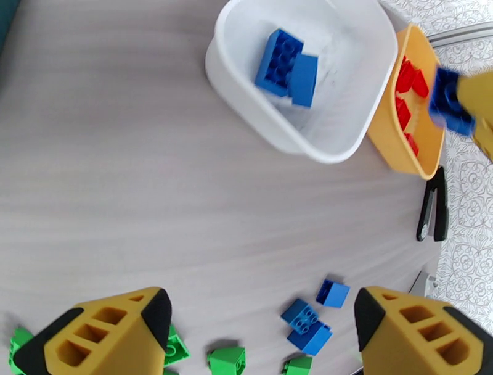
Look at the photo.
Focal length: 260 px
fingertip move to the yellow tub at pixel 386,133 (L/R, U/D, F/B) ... 155 millimeters to the right; 8 millimeters up; 214 millimeters forward
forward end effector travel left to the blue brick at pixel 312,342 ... 78 millimeters
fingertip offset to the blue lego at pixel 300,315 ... 48 millimeters to the right; 165 millimeters down; 101 millimeters forward
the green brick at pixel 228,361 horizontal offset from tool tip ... 29 millimeters to the left
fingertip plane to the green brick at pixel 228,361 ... 45 millimeters
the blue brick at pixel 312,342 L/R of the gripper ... right
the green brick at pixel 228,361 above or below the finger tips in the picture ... below
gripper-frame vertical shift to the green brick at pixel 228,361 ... 170 millimeters down
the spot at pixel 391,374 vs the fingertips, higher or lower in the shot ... lower
